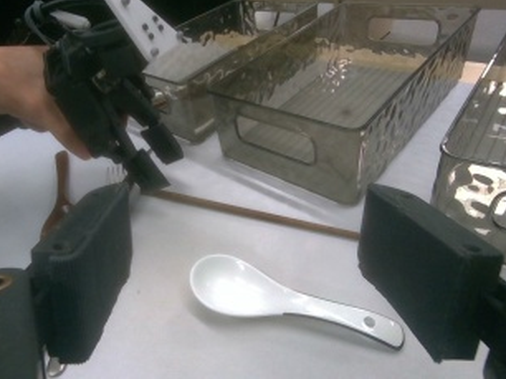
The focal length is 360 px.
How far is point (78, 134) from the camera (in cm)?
27.0
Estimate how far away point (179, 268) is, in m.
0.282
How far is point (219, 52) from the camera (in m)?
0.580
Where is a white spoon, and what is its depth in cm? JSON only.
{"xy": [233, 288], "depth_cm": 25.1}
